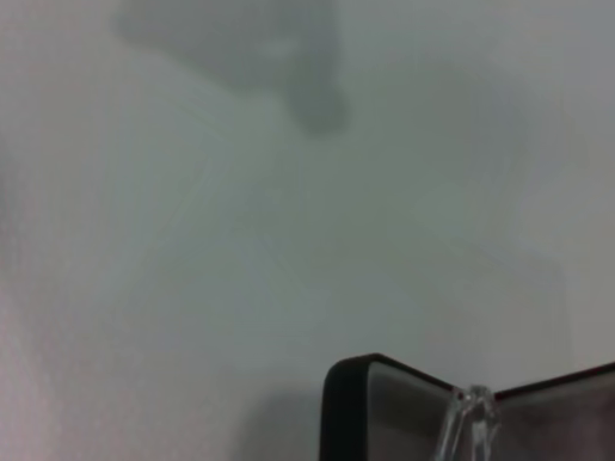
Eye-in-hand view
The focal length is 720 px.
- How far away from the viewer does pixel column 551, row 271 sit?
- about 32.3 cm
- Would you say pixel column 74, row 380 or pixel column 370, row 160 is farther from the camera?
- pixel column 370, row 160
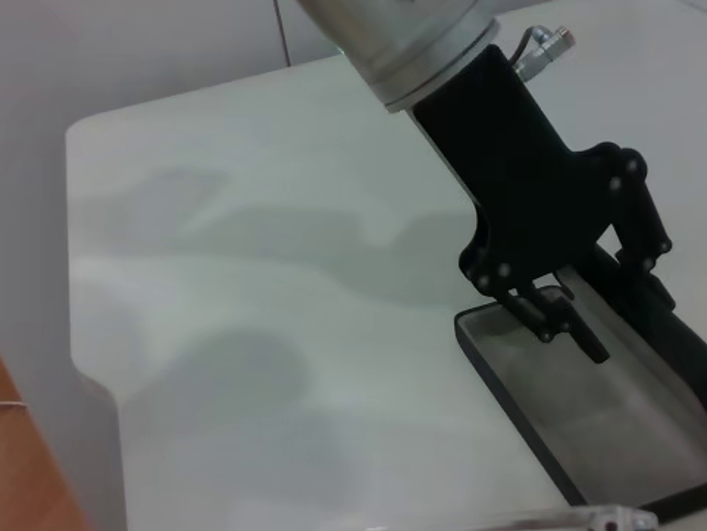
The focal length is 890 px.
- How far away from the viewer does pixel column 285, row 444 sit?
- about 46.2 cm
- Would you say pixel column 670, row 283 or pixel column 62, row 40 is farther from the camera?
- pixel column 62, row 40
